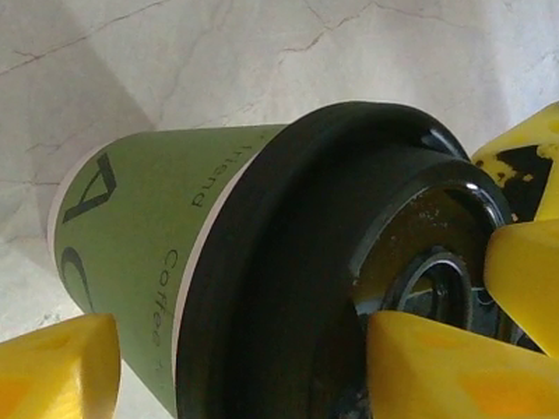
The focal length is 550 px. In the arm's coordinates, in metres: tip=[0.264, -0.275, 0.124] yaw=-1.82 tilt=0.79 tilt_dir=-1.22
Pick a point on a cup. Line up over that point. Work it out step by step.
Cup: pixel (146, 218)
Spot straight below the gripper: (239, 343)
Error right in the image ≈ 0.006 m (as if seen from straight overhead; perspective puts the point's pixel left of the landing spot)
Error up in the image ≈ 0.015 m
Image right, in the arm's axes = (cos(yaw), sin(yaw)) = (cos(-1.82), sin(-1.82)) = (-0.247, -0.969)
Image up, in the arm's axes = (-sin(yaw), cos(yaw)) = (0.969, -0.247)
Move = error right × image right + error up × image up = 0.006 × (-0.247, -0.969) + 0.015 × (0.969, -0.247) = (0.013, -0.010) m
Goal = tip + move = (0.264, -0.275) + (0.013, -0.010) = (0.277, -0.285) m
Length of the move = √(0.013² + (-0.010)²) = 0.016 m
Lined up before moving (within 0.02 m)? 0.016 < 0.02, so yes
